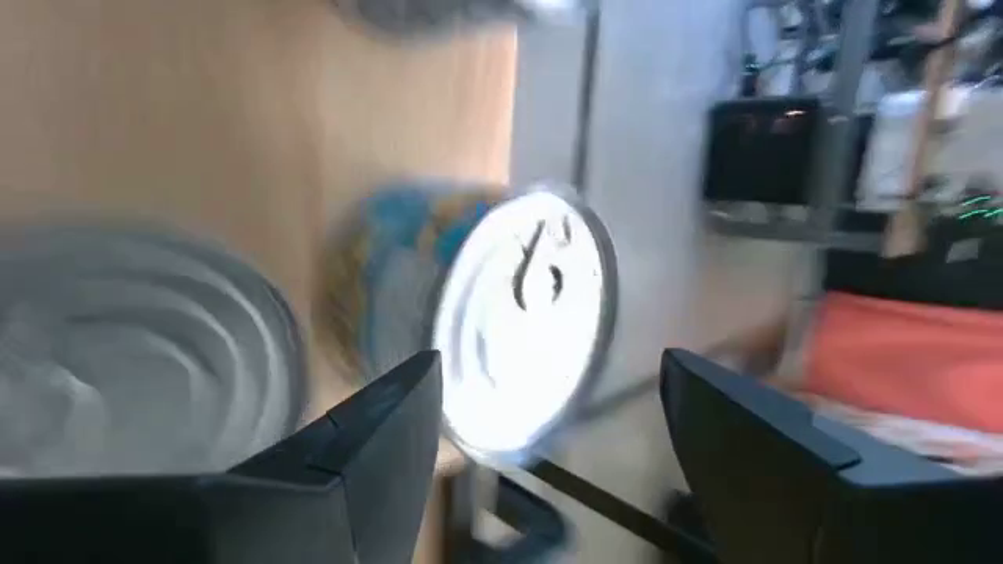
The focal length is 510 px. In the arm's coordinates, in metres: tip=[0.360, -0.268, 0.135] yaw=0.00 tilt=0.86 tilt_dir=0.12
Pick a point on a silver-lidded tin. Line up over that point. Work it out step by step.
Silver-lidded tin: pixel (525, 320)
Spot straight below the gripper: (397, 313)
Gap right in the picture ≈ 0.027 m
Gap up in the picture ≈ -0.003 m
Picture right, in the arm's axes = (cos(yaw), sin(yaw)) = (cos(0.00), sin(0.00)) = (1.000, 0.000)
Picture up, in the arm's axes = (-sin(yaw), cos(yaw)) = (0.000, 1.000)
Move = gap right * picture right + gap up * picture up = 0.027 * (1.000, 0.000) + (-0.003) * (0.000, 1.000) = (0.027, -0.003) m
Target = tip + move = (0.360, -0.268) + (0.027, -0.003) = (0.387, -0.271) m
Length of the move = sqrt(0.027^2 + (-0.003)^2) = 0.027 m
Lined up to begin with (within 0.02 m)? 0.027 >= 0.02, so no
